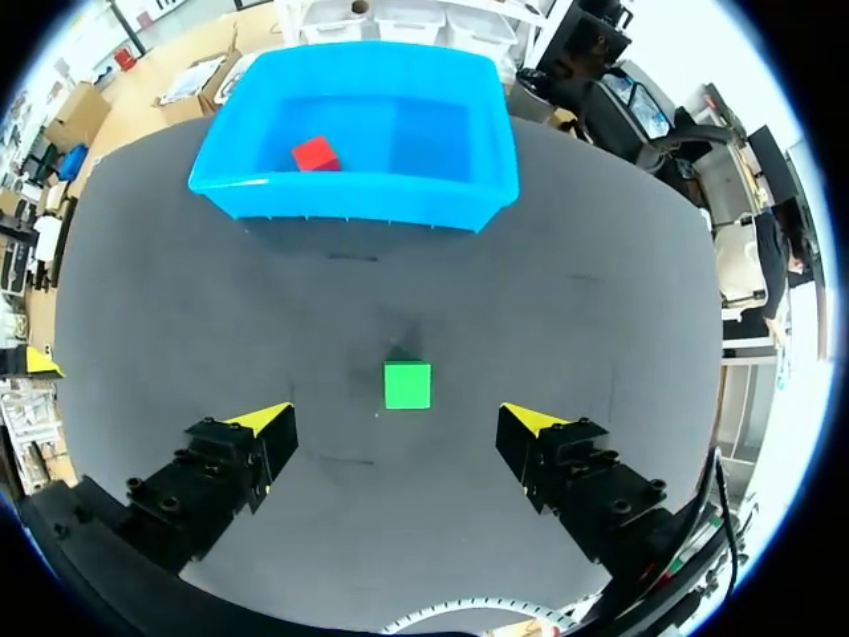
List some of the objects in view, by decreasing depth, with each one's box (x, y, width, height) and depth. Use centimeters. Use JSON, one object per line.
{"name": "cardboard box", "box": [548, 107, 29, 22], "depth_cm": 107.3}
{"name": "blue plastic bin", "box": [188, 41, 331, 190], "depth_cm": 22.3}
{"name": "red cube", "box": [292, 137, 49, 34], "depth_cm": 18.3}
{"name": "green cube", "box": [383, 361, 48, 49], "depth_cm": 17.3}

